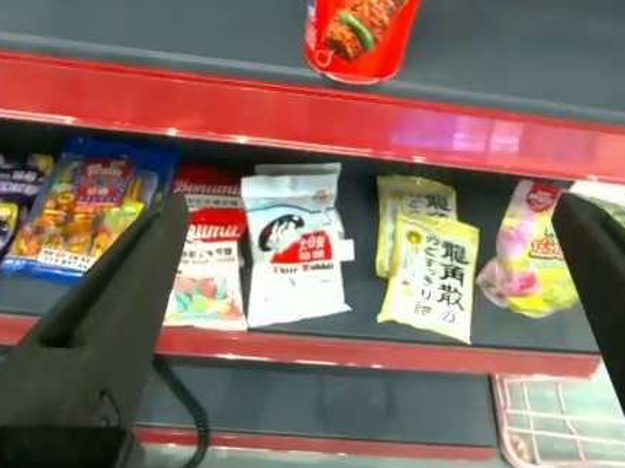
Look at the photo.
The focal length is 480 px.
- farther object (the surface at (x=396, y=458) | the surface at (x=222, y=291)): the surface at (x=396, y=458)
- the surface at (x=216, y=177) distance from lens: 76.4cm
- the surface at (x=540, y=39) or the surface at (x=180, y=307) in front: the surface at (x=540, y=39)
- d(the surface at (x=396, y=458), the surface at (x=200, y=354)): 59.0cm
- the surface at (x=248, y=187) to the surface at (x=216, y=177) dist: 8.8cm
